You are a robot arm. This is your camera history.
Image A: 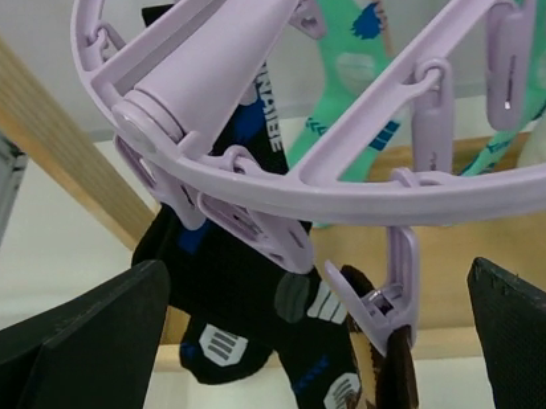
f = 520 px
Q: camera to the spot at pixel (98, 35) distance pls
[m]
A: 0.246 m
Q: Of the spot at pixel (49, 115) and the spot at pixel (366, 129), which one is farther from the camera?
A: the spot at pixel (49, 115)
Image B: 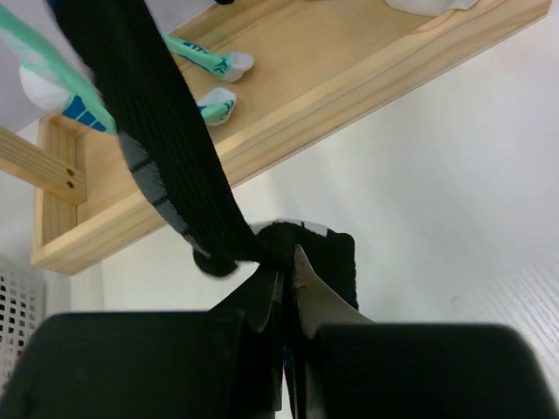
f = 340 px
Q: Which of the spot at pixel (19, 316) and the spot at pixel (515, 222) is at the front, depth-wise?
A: the spot at pixel (515, 222)
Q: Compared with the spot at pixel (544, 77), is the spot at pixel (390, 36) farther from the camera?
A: yes
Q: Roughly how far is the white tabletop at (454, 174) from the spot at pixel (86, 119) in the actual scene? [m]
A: 0.333 m
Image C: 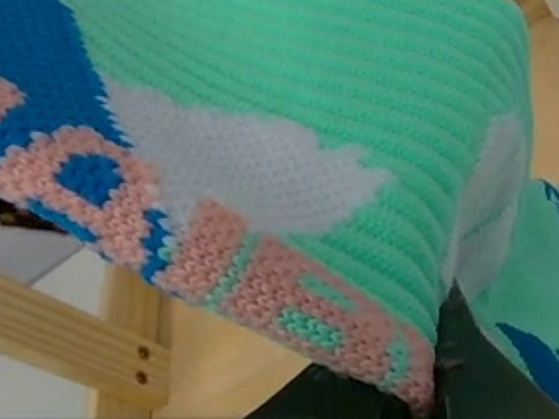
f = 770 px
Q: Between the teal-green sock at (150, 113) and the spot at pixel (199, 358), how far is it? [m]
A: 0.507 m
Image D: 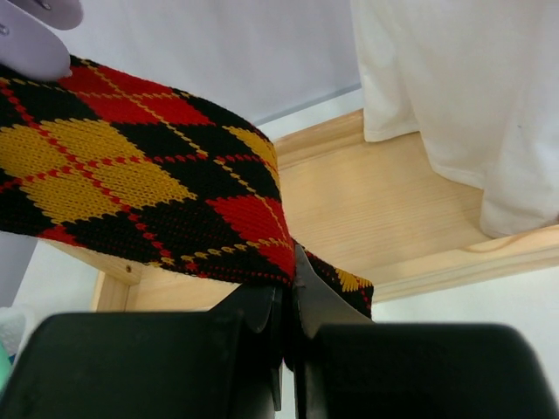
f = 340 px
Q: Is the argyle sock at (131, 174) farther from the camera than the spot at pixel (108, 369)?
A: yes
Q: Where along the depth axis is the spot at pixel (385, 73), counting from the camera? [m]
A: 0.375 m
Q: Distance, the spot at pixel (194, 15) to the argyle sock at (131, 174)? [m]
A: 0.457 m
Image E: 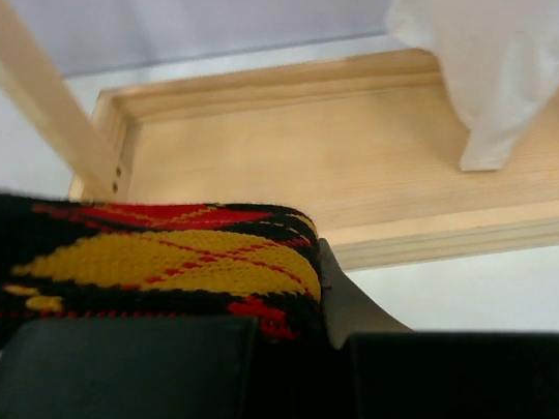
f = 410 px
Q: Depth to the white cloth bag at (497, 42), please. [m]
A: 0.302 m
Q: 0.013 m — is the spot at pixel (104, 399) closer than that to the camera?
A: no
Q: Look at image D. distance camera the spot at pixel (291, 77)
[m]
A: 0.552 m
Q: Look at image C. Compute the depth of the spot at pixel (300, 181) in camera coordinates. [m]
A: 0.102 m
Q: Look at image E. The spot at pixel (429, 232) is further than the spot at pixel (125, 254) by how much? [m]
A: 0.243 m
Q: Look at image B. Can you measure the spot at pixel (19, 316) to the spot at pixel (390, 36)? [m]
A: 0.493 m
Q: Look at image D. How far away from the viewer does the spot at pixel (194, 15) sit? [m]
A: 0.465 m
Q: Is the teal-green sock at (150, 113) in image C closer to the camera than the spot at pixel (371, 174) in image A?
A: yes
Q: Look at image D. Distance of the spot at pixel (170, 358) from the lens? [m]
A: 0.032 m
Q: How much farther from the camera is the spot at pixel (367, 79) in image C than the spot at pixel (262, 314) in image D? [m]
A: 0.036 m
